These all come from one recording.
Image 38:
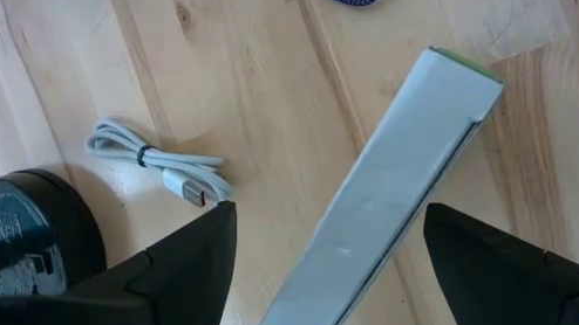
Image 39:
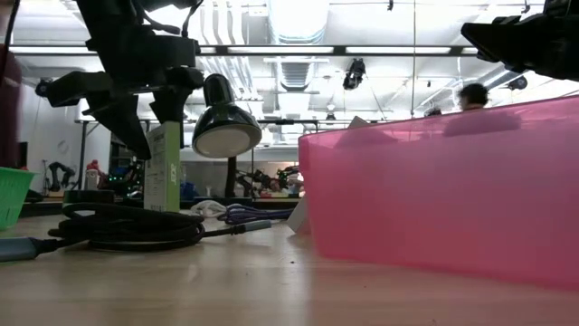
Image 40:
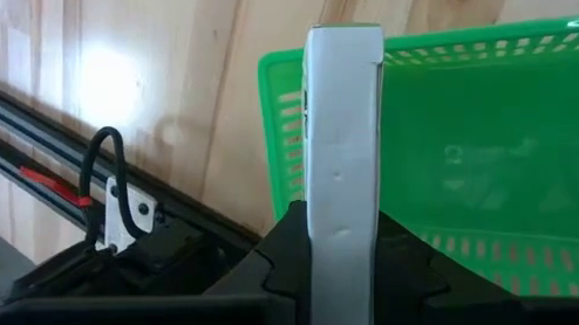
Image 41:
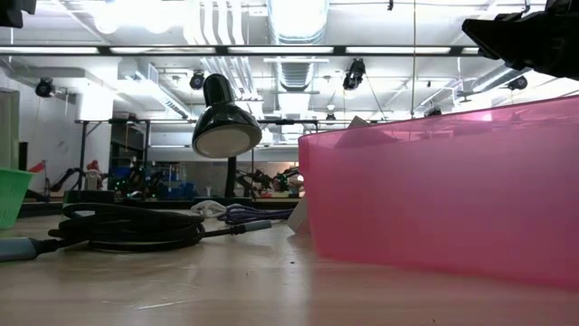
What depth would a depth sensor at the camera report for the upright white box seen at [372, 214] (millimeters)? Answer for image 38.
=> 74
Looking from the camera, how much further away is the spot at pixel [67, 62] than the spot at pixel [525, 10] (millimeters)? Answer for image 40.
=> 156
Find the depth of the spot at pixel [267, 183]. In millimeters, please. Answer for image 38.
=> 215
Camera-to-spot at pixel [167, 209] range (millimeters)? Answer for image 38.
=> 249
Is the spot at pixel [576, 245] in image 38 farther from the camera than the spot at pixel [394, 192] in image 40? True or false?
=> False
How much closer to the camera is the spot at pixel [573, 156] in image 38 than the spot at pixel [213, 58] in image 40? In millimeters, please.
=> 92
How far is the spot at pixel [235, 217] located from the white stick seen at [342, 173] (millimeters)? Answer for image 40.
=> 207
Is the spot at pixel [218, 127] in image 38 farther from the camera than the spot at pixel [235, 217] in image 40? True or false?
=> False
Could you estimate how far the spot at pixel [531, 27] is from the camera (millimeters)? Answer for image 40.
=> 116
